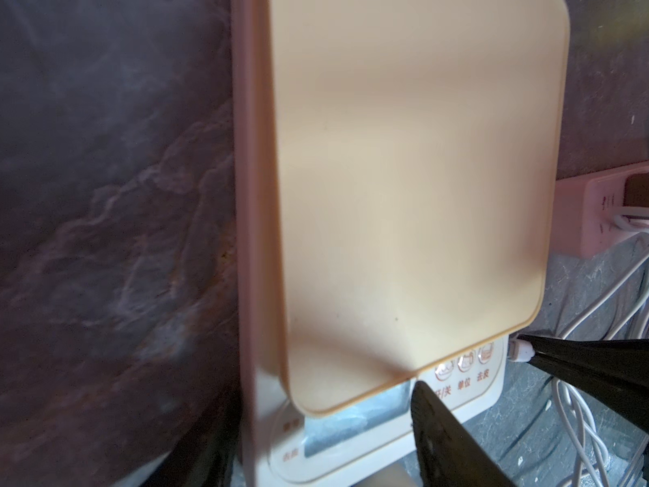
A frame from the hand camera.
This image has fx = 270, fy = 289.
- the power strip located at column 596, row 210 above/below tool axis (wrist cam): up by 0.030 m
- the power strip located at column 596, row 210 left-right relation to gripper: right
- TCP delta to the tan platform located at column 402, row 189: right by 0.023 m; up by 0.064 m; forward by 0.017 m
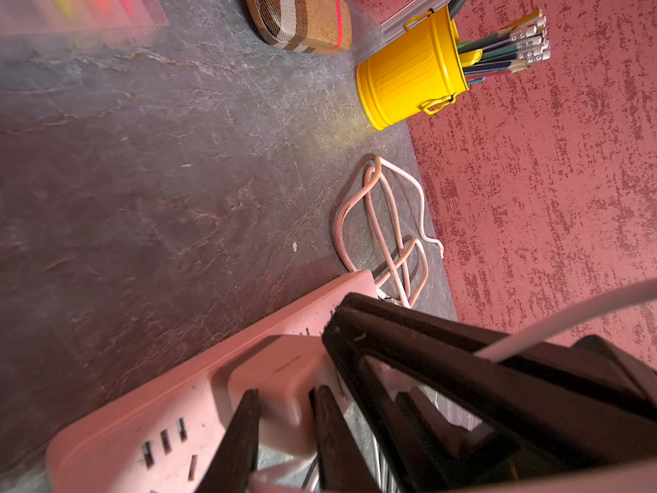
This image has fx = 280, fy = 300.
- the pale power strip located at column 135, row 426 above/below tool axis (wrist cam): down by 0.006 m
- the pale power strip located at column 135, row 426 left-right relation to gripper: left
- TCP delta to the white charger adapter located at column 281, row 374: left by 0.002 m; up by 0.006 m; forward by 0.005 m
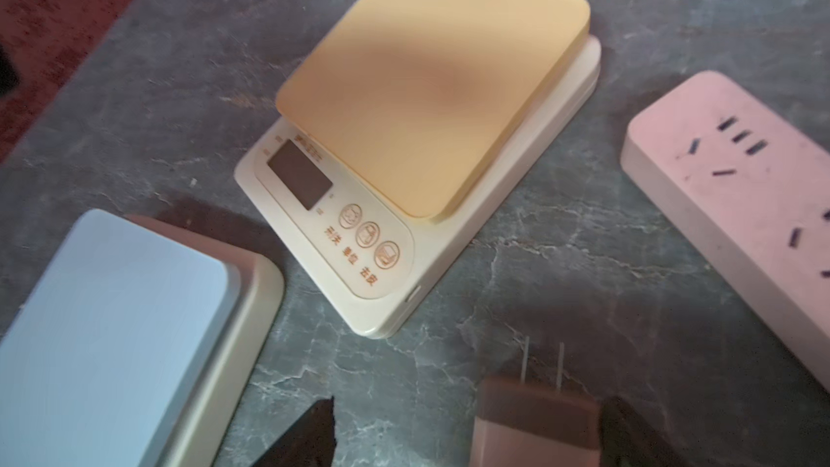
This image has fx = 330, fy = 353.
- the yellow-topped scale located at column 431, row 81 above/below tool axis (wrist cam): up by 0.077 m
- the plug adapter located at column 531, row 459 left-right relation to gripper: right
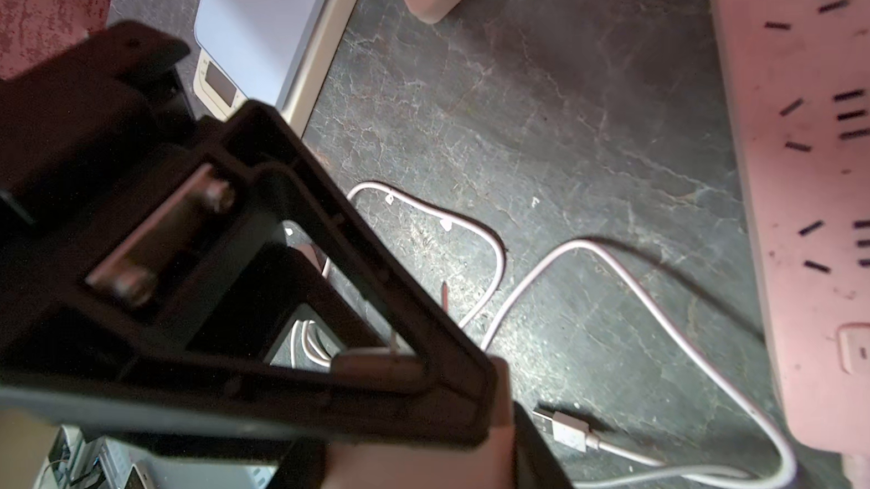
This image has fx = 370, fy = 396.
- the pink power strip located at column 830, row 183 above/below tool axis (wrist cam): up by 0.039 m
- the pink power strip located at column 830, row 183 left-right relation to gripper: right
